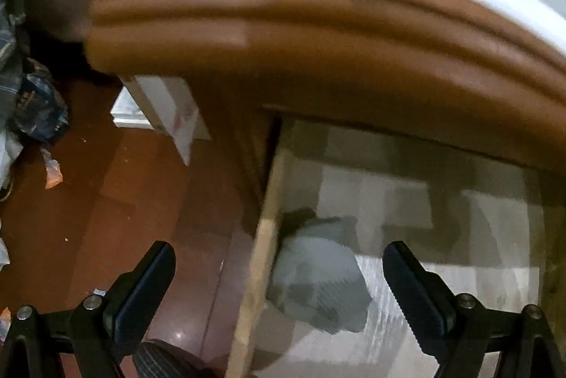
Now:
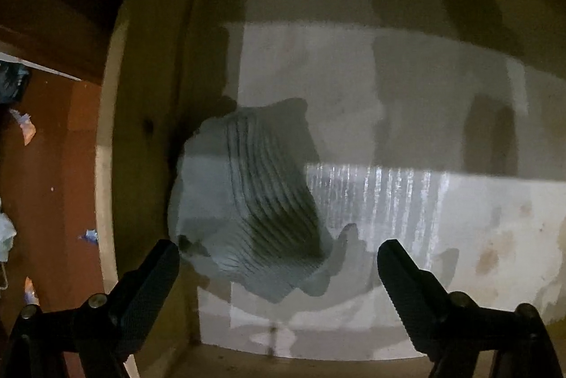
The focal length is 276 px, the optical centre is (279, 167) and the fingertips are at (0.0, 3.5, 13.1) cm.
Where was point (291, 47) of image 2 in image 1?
[350, 186]
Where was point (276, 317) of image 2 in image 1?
[324, 354]
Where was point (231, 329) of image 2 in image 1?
[289, 364]
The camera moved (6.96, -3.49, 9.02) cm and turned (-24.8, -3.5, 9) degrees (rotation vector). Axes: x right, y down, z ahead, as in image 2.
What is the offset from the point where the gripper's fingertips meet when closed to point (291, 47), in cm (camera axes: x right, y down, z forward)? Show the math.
In image 1: (350, 186)
Lens distortion: small
With the camera's turn undone = (350, 186) rotated by (24.8, 3.5, -9) degrees = (367, 47)
Parallax in x = 367 − 291 = 76 px
Pixels from centre = 367 − 279 = 88 px
Depth = (focal length × move right − pixels from centre × move ahead) ÷ parallax = (276 × 6.96 − 88 × 9.02) ÷ 76 = (1920.96 − 793.76) ÷ 76 = 1127.2 ÷ 76 = 14.8 cm
Right of the camera ≈ 0.7 cm
Down from the camera ≈ -6.9 cm
Offset = (right, down, depth) − fingertips = (0.7, -6.9, 14.8) − (0.0, 3.5, 13.1) = (0.7, -10.4, 1.7) cm
Between the fingers? no
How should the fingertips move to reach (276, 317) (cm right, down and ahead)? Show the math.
In image 1: (324, 354)
Lens distortion: too large to triangulate
Depth ≈ 14.7 cm
Right of the camera ≈ -0.2 cm
Down from the camera ≈ 8.9 cm
Offset = (right, down, depth) − fingertips = (-0.2, 8.9, 14.7) − (0.0, 3.5, 13.1) = (-0.2, 5.4, 1.6) cm
Between the fingers? no
